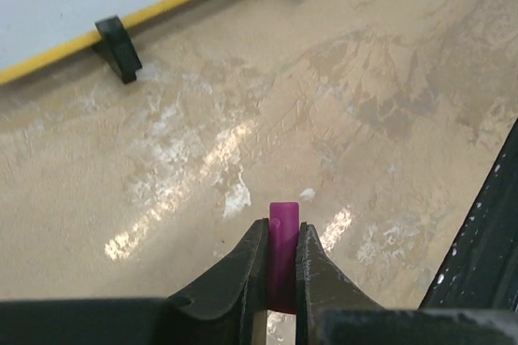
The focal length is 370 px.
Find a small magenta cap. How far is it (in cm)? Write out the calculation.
Location: (284, 213)
Opposite edges: (282, 312), (284, 202)
Span in pixels = √((284 - 282)² + (312 - 202)²) = 110 px
Real span ≈ 3.8 cm
Distance from the camera = focal length × real span / span in pixels = 370 × 3.8 / 110 = 12.8 cm
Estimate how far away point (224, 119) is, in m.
0.243
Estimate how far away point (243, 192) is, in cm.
23.2
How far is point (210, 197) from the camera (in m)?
0.224
